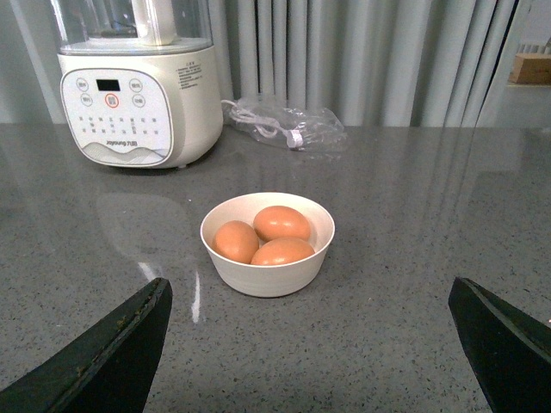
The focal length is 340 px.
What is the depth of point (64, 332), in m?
0.26
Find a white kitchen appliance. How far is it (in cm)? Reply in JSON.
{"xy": [140, 94], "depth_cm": 43.5}
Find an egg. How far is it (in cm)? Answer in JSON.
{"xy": [286, 249], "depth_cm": 27.9}
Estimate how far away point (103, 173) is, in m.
0.53
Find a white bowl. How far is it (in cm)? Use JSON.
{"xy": [253, 280], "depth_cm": 27.0}
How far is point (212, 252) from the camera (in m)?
0.27
